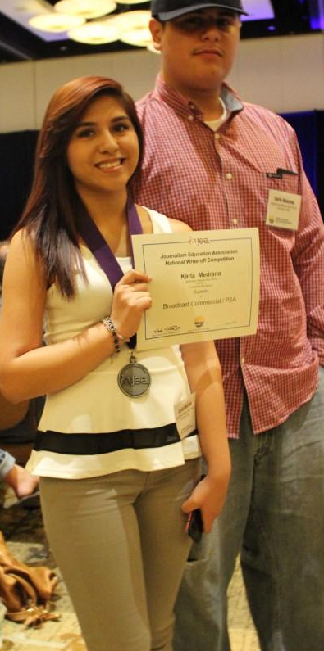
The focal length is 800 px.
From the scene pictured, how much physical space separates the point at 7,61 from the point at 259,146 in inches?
507

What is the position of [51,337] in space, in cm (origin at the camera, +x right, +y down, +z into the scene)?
(-19, 2, 140)

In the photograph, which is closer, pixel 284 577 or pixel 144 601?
pixel 144 601

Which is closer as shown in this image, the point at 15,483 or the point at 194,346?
the point at 194,346

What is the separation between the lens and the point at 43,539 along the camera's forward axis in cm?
330

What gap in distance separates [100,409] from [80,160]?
43 cm

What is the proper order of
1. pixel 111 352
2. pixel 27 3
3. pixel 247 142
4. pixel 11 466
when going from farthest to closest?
pixel 27 3 → pixel 11 466 → pixel 247 142 → pixel 111 352

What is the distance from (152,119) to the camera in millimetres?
1773

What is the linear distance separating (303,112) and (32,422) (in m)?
10.4

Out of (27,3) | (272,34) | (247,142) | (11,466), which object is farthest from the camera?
(272,34)

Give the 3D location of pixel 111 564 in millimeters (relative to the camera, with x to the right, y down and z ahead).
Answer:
(-83, 396, 1330)

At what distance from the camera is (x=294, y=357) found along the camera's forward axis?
1.81 meters

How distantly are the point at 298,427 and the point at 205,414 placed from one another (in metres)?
0.43

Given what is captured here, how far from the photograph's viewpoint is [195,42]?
5.43 ft

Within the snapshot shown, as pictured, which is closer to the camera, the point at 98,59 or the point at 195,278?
the point at 195,278

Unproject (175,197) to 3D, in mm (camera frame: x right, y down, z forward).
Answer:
(30, -272, 1707)

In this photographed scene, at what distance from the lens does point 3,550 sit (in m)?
2.81

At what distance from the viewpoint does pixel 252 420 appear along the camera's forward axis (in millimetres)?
1758

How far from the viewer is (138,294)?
1.32 metres

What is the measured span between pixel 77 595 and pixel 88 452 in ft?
0.82

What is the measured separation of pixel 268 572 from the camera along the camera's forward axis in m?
1.92

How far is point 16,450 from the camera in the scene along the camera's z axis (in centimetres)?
332

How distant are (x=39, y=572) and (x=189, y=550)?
150 cm
